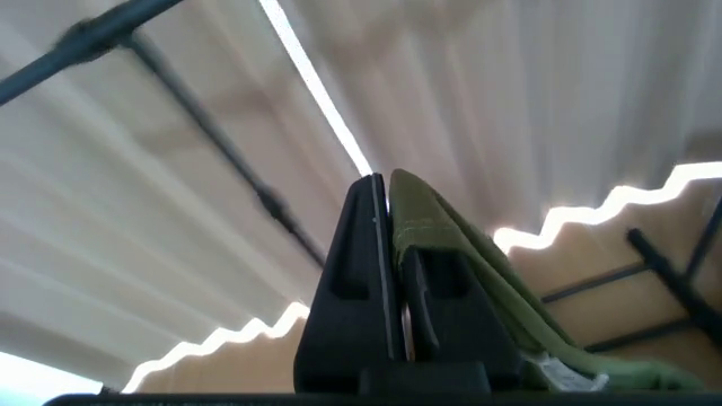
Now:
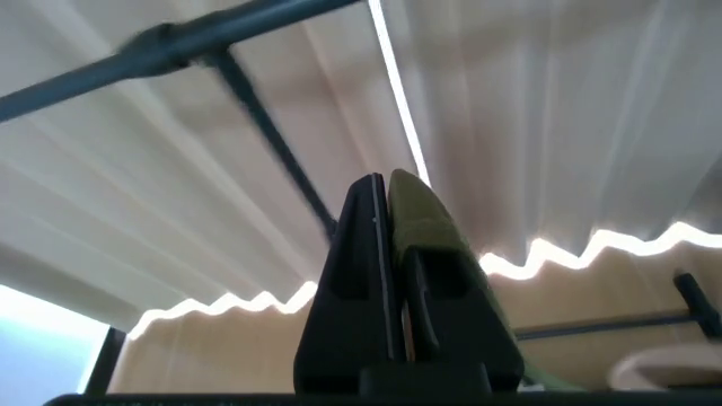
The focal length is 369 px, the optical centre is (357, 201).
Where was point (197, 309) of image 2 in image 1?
[190, 353]
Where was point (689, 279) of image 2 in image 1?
[637, 233]
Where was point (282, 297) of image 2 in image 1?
[270, 320]
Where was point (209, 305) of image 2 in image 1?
[200, 344]
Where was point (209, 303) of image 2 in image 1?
[200, 342]
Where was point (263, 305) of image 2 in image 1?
[253, 333]
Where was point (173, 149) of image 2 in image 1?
[138, 176]
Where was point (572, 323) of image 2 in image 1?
[544, 294]
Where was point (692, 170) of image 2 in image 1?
[603, 129]
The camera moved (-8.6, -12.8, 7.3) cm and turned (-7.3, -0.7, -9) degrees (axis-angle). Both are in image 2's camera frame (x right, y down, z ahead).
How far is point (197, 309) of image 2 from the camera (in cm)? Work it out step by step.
In image 1: (190, 353)
Lens distortion: small
With the camera's turn undone = (190, 353) rotated by (7.3, 0.7, 9) degrees = (184, 274)
Shift in y = 274 − 309 = -35 px
Pixels from centre = 274 − 201 = 73 px
Depth = (focal length × move down − pixels from centre × move ahead) ÷ shift = (369 × (-12.8) − 73 × 7.3) ÷ (-35) = (-4723.2 − 532.9) ÷ (-35) = -5256.1 ÷ (-35) = 150.2 cm
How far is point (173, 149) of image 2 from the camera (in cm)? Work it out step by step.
In image 1: (138, 176)
Lens distortion: small
With the camera's turn undone = (138, 176) rotated by (7.3, 0.7, 9) degrees = (150, 94)
Shift in y = 94 − 149 = -55 px
Pixels from centre = 94 − 201 = -107 px
Depth = (focal length × move down − pixels from centre × move ahead) ÷ shift = (369 × (-12.8) − (-107) × 7.3) ÷ (-55) = (-4723.2 − (-781.1)) ÷ (-55) = -3942.1 ÷ (-55) = 71.7 cm
